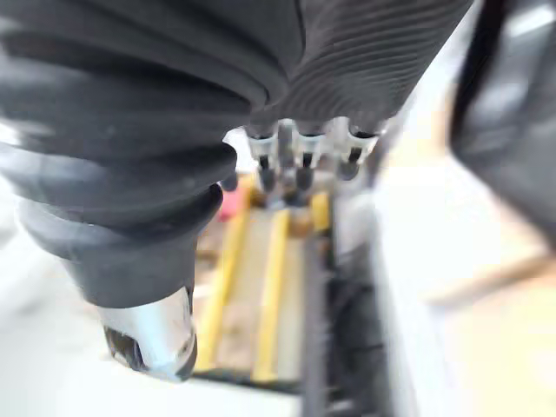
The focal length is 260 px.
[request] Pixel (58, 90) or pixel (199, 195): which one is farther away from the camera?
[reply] I think pixel (199, 195).
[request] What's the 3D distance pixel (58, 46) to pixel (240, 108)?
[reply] I'd say 1.3 inches.
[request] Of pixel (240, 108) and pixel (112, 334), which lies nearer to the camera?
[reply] Pixel (240, 108), by the look of it.
